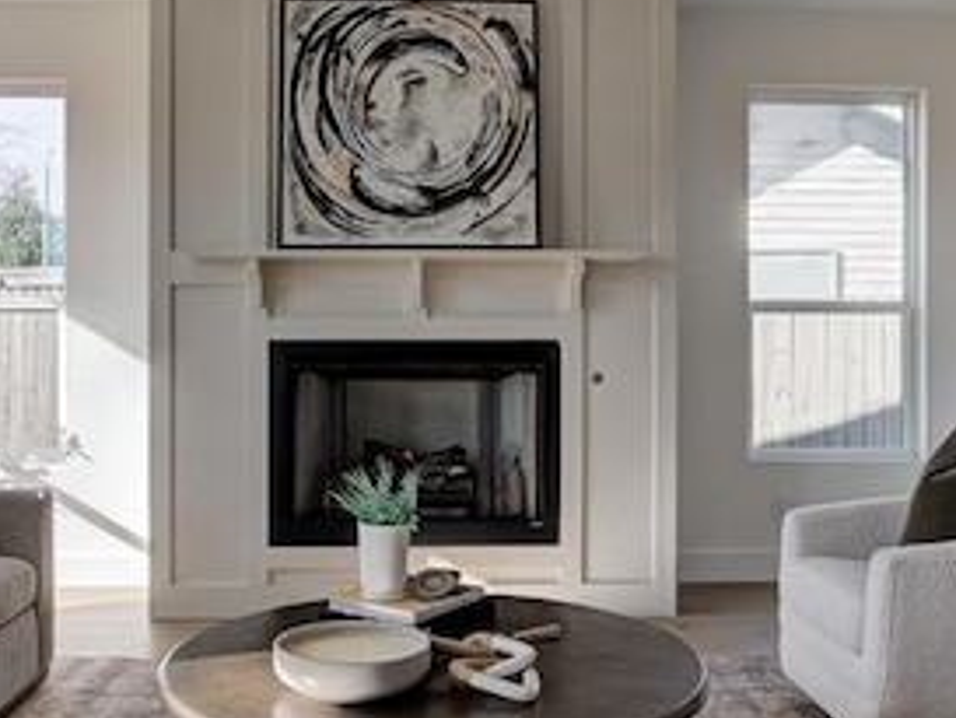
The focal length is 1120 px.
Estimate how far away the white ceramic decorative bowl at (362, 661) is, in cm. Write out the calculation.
Edges: (271, 659), (433, 659)
Physical size: about 30.2 cm
Size in the image = 433 - 271 = 162 px
Depth = focal length * physical size / size in the image = 1120 * 30.2 / 162 = 208.8 cm
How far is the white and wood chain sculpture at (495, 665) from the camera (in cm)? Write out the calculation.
Edges: (432, 644), (557, 636)
Physical size: about 24.5 cm
Size in the image = sqrt((557 - 432)^2 + (644 - 636)^2) = 125 px
Depth = focal length * physical size / size in the image = 1120 * 24.5 / 125 = 219.5 cm
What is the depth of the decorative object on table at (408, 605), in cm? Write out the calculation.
Edges: (328, 611), (488, 597)
Physical size: about 36.9 cm
Size in the image = sqrt((488 - 328)^2 + (611 - 597)^2) = 161 px
Depth = focal length * physical size / size in the image = 1120 * 36.9 / 161 = 256.7 cm
